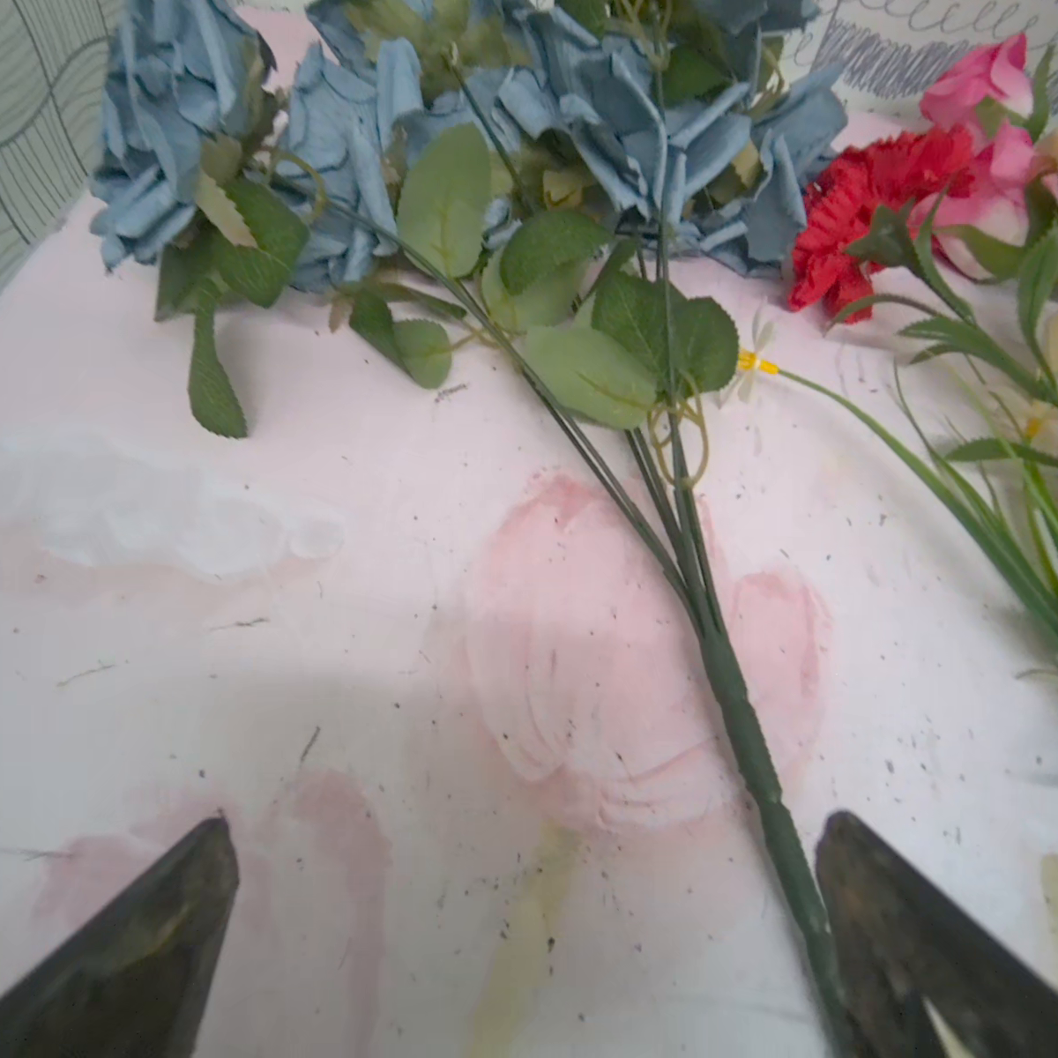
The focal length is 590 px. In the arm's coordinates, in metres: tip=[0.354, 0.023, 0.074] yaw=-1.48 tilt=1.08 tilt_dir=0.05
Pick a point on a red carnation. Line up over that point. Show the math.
Red carnation: at (900, 170)
Where the gripper would land: (508, 884)
Gap right in the image: about 0.137 m
Gap up in the image: about 0.206 m
Image right, in the arm's axes = (cos(yaw), sin(yaw)) = (cos(-1.48), sin(-1.48)) = (0.091, -0.996)
Image up, in the arm's axes = (-sin(yaw), cos(yaw)) = (0.996, 0.091)
Move = gap right * image right + gap up * image up = 0.137 * (0.091, -0.996) + 0.206 * (0.996, 0.091) = (0.218, -0.118) m
Target = tip + move = (0.354, 0.023) + (0.218, -0.118) = (0.572, -0.095) m
Length of the move = sqrt(0.218^2 + (-0.118)^2) = 0.248 m
Lined up before the move (within 0.02 m)? 0.248 >= 0.02, so no
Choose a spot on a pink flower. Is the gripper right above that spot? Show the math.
Pink flower: at (988, 75)
Where the gripper would land: (508, 884)
Gap right in the image: about 0.234 m
Gap up in the image: about 0.325 m
Image right, in the arm's axes = (cos(yaw), sin(yaw)) = (cos(-1.48), sin(-1.48)) = (0.091, -0.996)
Image up, in the arm's axes = (-sin(yaw), cos(yaw)) = (0.996, 0.091)
Move = gap right * image right + gap up * image up = 0.234 * (0.091, -0.996) + 0.325 * (0.996, 0.091) = (0.345, -0.203) m
Target = tip + move = (0.354, 0.023) + (0.345, -0.203) = (0.699, -0.180) m
Length of the move = sqrt(0.345^2 + (-0.203)^2) = 0.400 m
Lined up (within 0.02 m)? 0.400 >= 0.02, so no
